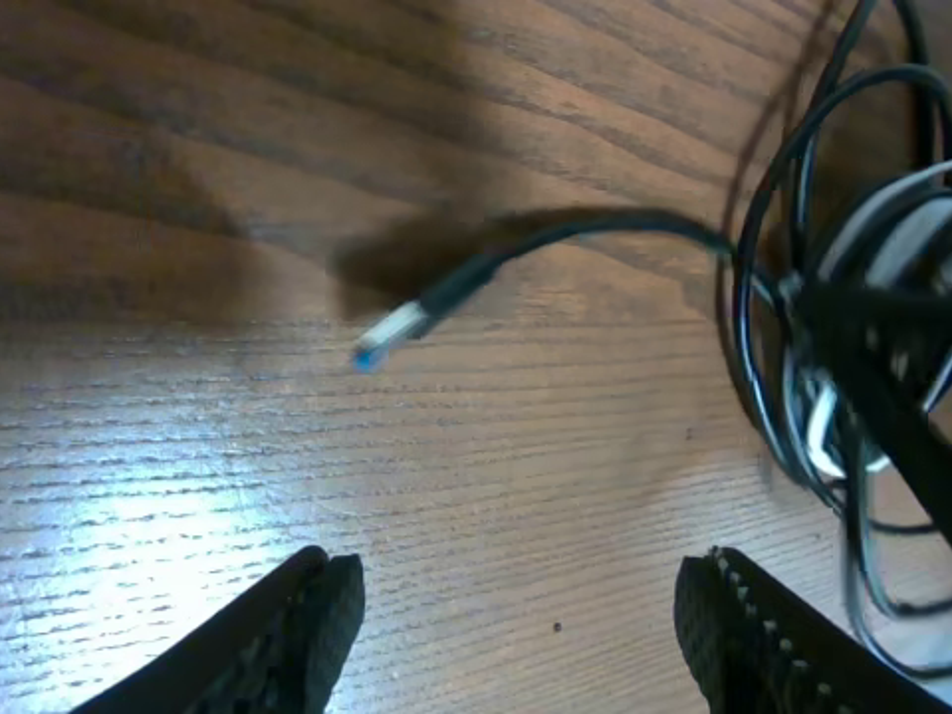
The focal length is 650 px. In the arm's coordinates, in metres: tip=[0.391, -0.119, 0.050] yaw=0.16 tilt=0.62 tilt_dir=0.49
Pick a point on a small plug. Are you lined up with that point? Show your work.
Small plug: pixel (393, 332)
Going straight down, the gripper lands at: (365, 450)
Gap right in the image ≈ 0.007 m
Gap up in the image ≈ 0.026 m
Image right, in the arm's axes = (cos(yaw), sin(yaw)) = (cos(0.16), sin(0.16)) = (0.987, 0.159)
Image up, in the arm's axes = (-sin(yaw), cos(yaw)) = (-0.159, 0.987)
Move = gap right × image right + gap up × image up = 0.007 × (0.987, 0.159) + 0.026 × (-0.159, 0.987) = (0.003, 0.027) m
Target = tip + move = (0.391, -0.119) + (0.003, 0.027) = (0.394, -0.092) m
Distance to move = √(0.003² + 0.027²) = 0.027 m
Lined up (within 0.02 m)? 0.027 ≥ 0.02, so no
